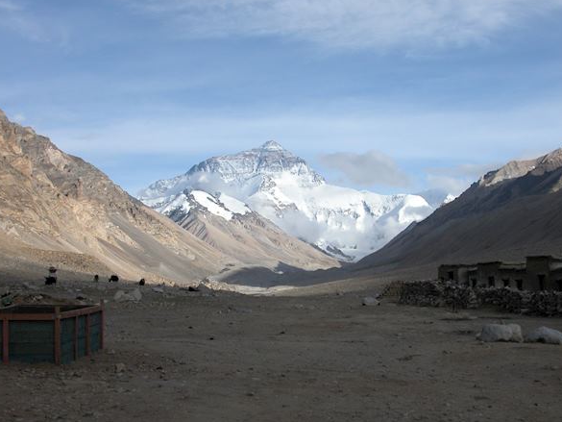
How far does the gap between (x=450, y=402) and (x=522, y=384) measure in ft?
6.93

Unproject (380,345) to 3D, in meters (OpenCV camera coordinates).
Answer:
(2.69, 3.62, 19.36)

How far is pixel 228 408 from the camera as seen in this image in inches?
412

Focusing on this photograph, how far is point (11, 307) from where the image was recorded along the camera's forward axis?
15268 millimetres

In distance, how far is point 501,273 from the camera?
111ft

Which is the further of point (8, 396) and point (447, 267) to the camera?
point (447, 267)

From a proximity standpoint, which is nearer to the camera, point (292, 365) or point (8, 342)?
point (8, 342)

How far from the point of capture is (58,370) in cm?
1225

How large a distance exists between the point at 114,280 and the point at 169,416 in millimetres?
36984

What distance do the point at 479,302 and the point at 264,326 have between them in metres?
10.8

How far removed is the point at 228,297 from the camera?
146 ft

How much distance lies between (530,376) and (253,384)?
5.17 m

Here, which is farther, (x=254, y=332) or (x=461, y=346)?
(x=254, y=332)

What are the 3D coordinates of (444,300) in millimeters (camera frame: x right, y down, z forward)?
(7934, 4342, 34984)

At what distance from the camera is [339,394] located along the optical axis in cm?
1174

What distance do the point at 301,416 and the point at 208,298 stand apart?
98.5 feet

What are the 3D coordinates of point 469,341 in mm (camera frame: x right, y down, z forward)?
(5002, 3472, 19117)

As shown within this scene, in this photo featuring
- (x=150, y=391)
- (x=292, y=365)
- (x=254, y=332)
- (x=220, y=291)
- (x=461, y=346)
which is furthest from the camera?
(x=220, y=291)

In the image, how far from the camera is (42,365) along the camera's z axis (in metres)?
12.4

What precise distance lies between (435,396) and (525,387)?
179cm

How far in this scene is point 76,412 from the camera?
31.0 feet

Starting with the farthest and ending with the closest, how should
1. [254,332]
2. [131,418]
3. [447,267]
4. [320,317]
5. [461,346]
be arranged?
1. [447,267]
2. [320,317]
3. [254,332]
4. [461,346]
5. [131,418]

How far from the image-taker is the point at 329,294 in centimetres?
6497
